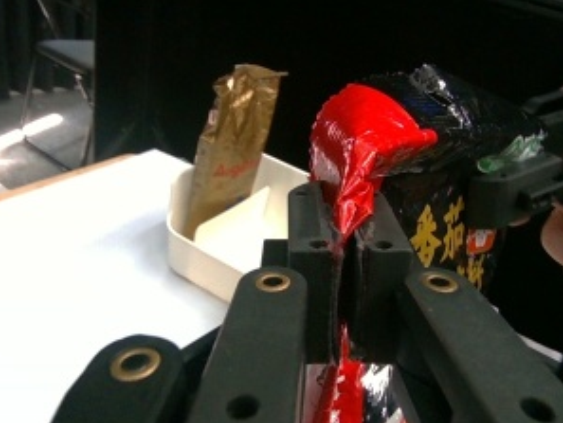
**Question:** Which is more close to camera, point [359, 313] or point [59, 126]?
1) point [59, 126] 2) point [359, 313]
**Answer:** 2) point [359, 313]

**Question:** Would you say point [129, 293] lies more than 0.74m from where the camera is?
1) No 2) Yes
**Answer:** 1) No

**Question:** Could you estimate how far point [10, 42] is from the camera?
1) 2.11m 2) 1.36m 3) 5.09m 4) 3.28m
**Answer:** 1) 2.11m

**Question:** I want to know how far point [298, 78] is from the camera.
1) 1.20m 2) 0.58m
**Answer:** 1) 1.20m

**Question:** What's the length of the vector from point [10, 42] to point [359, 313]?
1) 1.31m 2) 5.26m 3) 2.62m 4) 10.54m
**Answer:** 3) 2.62m

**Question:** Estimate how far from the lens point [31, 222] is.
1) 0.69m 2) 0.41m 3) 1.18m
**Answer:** 2) 0.41m

